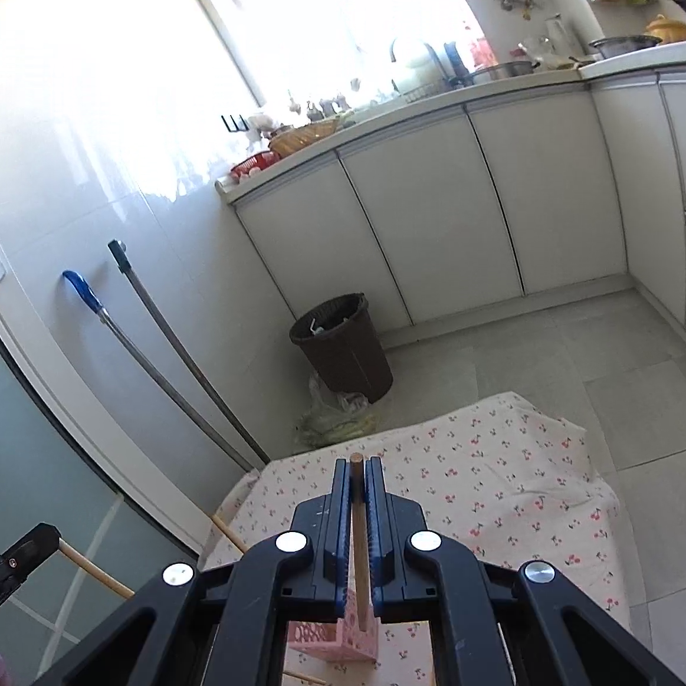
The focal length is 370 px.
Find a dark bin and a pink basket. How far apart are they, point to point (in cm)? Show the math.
Dark bin: at (346, 353), depth ≈ 103.6 cm
Pink basket: at (340, 640), depth ≈ 27.0 cm
Gap across the image ≈ 31.9 cm
Depth gap = 103.6 - 27.0 = 76.6 cm
Distance = sqrt(gap across the image^2 + depth gap^2) = sqrt(31.9^2 + 76.6^2) = 83.0 cm
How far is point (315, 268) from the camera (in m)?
1.178
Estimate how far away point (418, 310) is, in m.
1.217
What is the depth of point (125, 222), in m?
0.676
